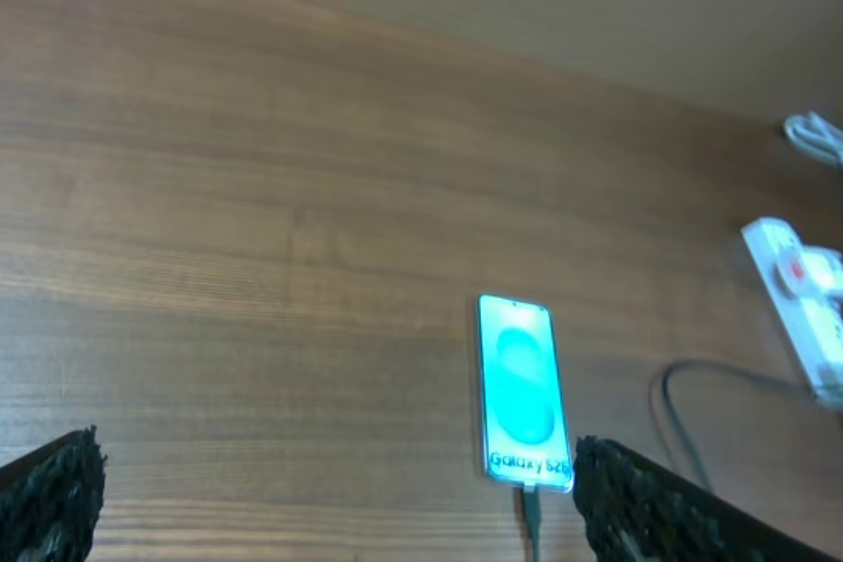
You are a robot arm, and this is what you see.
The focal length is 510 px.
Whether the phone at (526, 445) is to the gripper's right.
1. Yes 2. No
1
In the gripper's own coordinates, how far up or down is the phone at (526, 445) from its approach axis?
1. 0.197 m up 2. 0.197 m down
2
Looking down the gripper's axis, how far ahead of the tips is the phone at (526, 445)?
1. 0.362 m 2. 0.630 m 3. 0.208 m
3
